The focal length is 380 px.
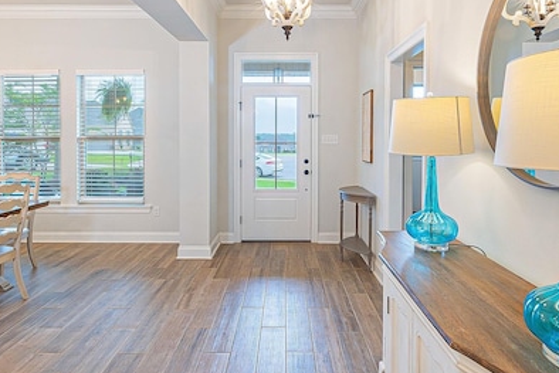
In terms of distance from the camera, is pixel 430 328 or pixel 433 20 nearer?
pixel 430 328

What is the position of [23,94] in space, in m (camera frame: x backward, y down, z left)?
(-4.92, -1.22, 3.33)

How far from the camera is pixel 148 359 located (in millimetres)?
2523

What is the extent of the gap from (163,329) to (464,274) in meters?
2.19

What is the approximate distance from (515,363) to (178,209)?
4.56 metres

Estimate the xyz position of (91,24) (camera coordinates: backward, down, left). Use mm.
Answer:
(-4771, -2101, 2421)

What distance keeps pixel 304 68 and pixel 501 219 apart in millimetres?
3722

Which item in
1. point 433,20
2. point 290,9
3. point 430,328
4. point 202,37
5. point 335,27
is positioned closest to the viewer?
point 430,328

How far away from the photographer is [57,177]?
5.04m

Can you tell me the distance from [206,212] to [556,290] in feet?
12.5

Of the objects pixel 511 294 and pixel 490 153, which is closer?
pixel 511 294

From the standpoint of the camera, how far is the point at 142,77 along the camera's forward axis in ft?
15.9

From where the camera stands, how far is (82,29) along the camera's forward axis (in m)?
4.77

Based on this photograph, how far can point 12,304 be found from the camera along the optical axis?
3327mm

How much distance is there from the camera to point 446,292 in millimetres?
1319

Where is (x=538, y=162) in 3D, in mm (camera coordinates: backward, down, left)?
(-742, -51, -511)

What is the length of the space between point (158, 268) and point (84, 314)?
1061 millimetres

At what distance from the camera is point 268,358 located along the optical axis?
2.51 m

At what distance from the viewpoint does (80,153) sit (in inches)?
196

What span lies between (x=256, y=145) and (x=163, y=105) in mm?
1295

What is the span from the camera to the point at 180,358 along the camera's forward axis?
2525 mm

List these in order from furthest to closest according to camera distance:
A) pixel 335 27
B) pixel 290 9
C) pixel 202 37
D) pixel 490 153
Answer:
pixel 335 27 → pixel 202 37 → pixel 290 9 → pixel 490 153
